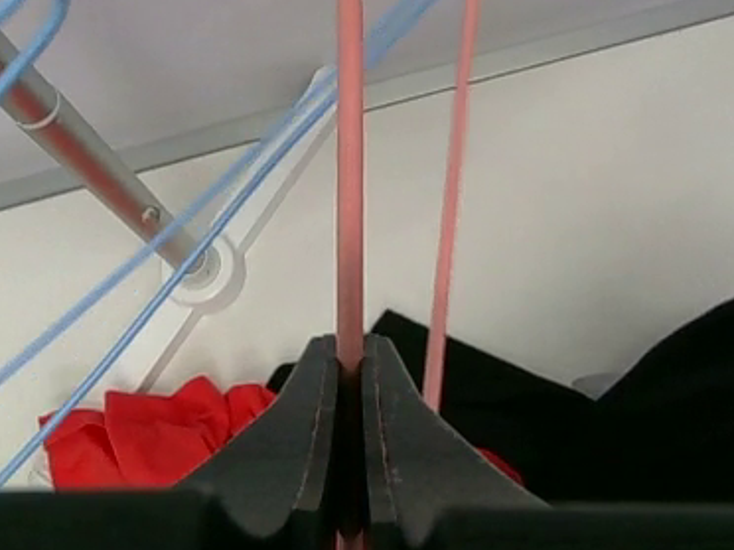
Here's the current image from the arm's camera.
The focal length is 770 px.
The distance between the camera and the point at 610,487 comes out to 42 cm.
Between the point at 16,115 and the point at 304,383, the nearer to the camera turns out to be the point at 304,383.
The distance from the point at 409,318 to the point at 202,253 is 15 cm.
The depth of the point at 409,318 is 55 cm.
The estimated distance from the point at 512,178 to the point at 16,115 is 36 cm.
